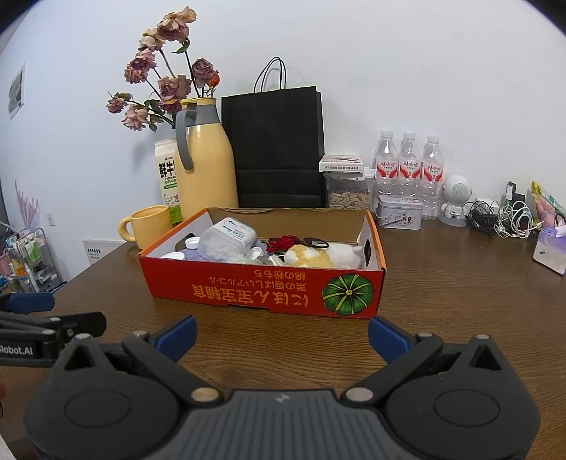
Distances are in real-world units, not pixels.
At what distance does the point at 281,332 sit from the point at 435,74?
2.391 ft

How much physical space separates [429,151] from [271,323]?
1.924 ft

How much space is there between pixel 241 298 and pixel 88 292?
306 mm

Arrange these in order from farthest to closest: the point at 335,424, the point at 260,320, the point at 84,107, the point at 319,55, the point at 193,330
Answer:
the point at 84,107
the point at 319,55
the point at 260,320
the point at 193,330
the point at 335,424

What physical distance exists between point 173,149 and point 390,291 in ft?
2.011

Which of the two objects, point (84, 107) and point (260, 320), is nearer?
point (260, 320)

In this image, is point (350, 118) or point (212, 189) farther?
point (350, 118)

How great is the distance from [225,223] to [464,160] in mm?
654

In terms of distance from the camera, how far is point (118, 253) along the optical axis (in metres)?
0.527

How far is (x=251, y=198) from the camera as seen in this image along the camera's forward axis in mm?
665

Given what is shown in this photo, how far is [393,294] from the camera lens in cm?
34.7

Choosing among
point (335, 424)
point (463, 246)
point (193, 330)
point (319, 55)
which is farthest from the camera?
point (319, 55)

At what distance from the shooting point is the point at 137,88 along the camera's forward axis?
2.281ft

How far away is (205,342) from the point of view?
282 mm

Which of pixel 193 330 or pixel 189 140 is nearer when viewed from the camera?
pixel 193 330

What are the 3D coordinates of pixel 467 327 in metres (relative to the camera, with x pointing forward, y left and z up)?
(0.265, -0.234, -0.092)

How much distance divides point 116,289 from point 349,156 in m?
0.599

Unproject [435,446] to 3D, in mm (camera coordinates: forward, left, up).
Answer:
(34, -30, -37)

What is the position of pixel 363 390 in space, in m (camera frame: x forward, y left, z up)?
(0.057, -0.020, -0.034)

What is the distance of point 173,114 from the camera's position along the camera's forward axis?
599 mm

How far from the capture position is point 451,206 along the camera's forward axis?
591 mm

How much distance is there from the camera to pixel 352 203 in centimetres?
58.4

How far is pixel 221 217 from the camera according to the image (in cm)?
53.3
